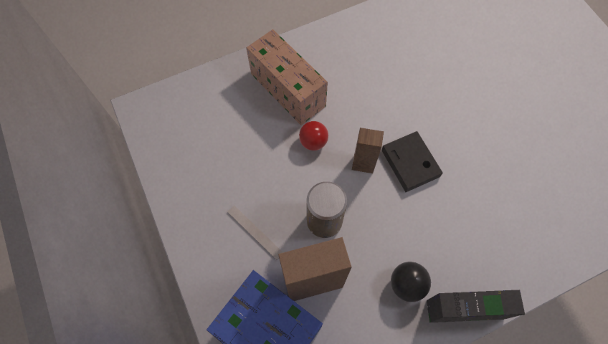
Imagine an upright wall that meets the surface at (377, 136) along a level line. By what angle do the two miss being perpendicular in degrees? 0°
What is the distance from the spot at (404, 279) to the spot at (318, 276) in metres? 0.189 meters
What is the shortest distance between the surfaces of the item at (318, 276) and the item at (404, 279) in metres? 0.080 meters
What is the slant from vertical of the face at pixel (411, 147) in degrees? 90°
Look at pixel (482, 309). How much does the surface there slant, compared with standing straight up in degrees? 90°
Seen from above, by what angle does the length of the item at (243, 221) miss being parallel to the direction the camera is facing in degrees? 45°
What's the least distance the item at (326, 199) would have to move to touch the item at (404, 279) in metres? 0.118 meters
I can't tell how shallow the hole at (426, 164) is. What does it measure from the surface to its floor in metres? 0.018 meters
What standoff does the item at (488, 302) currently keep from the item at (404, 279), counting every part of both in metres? 0.008 meters
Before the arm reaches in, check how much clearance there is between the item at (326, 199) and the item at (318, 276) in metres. 0.047 meters
